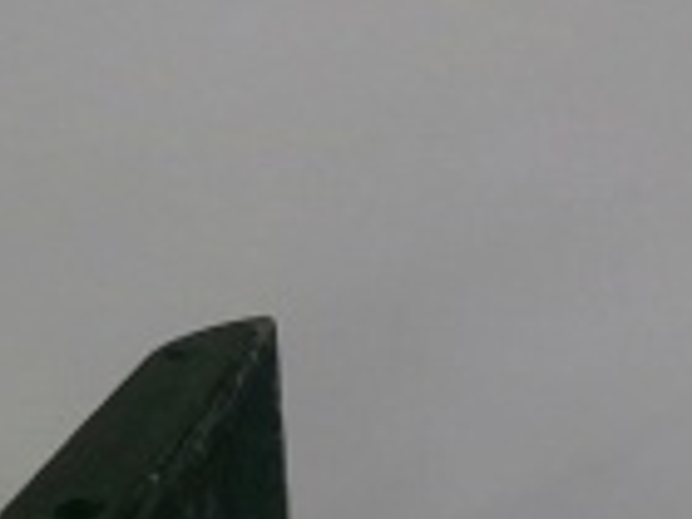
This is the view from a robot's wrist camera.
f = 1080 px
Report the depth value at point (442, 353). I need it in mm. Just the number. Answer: 244
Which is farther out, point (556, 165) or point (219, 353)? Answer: point (556, 165)
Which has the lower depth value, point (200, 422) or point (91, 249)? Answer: point (200, 422)
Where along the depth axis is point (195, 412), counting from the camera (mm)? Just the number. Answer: 85
